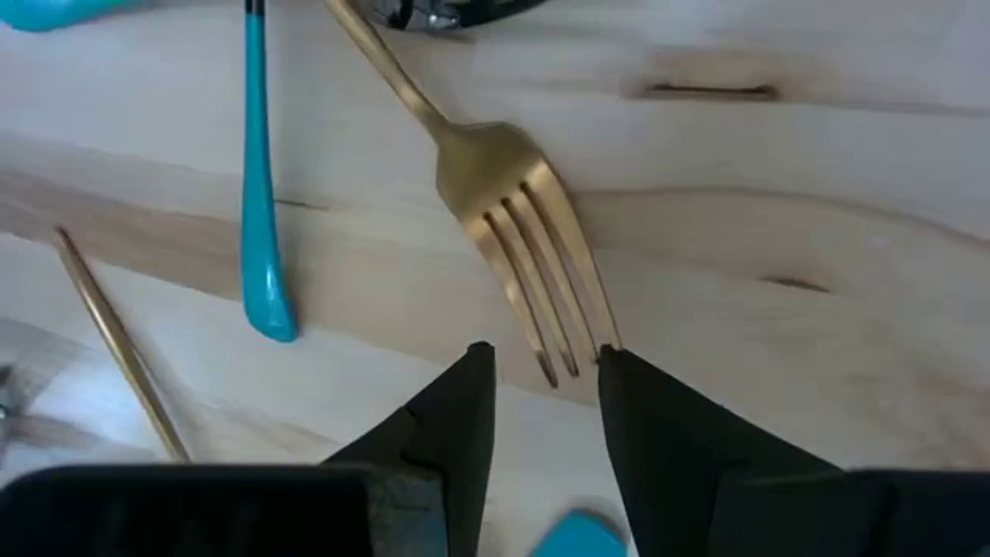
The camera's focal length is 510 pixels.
With x increasing toward the image's left edge, which of the blue-handled fork at x=263, y=285 or the gold fork at x=500, y=187 has the larger x?
the blue-handled fork
Which side of the photo, bottom or top, should a crop start from so that the blue-handled fork at x=263, y=285 disappears before the gold fork at x=500, y=187?
bottom
From the camera, which is not to the right of the other, the gold fork at x=500, y=187 or the blue-handled fork at x=263, y=285?
the blue-handled fork
